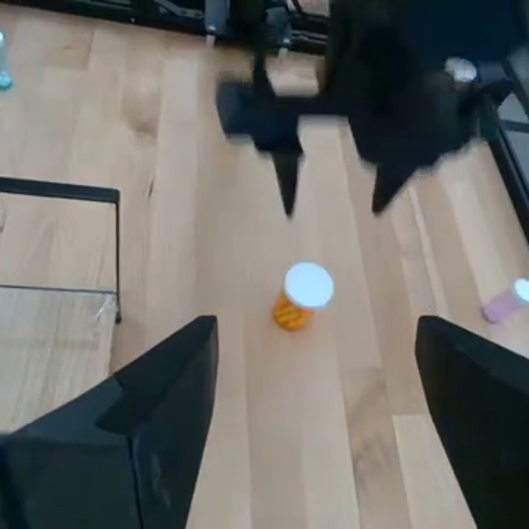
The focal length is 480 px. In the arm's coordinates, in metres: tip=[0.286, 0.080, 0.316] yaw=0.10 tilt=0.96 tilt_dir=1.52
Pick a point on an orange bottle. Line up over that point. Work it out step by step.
Orange bottle: at (297, 299)
Where the gripper would land: (194, 509)
Gap right in the image ≈ 0.072 m
Gap up in the image ≈ 0.163 m
Image right, in the arm's axes = (cos(yaw), sin(yaw)) = (cos(0.10), sin(0.10)) = (0.995, 0.100)
Image up, in the arm's axes = (-sin(yaw), cos(yaw)) = (-0.100, 0.995)
Move = gap right · image right + gap up · image up = 0.072 · (0.995, 0.100) + 0.163 · (-0.100, 0.995) = (0.055, 0.169) m
Target = tip + move = (0.286, 0.080) + (0.055, 0.169) = (0.341, 0.249) m
Length of the move = √(0.055² + 0.169²) = 0.178 m
Lined up already (within 0.02 m)? 0.178 ≥ 0.02, so no
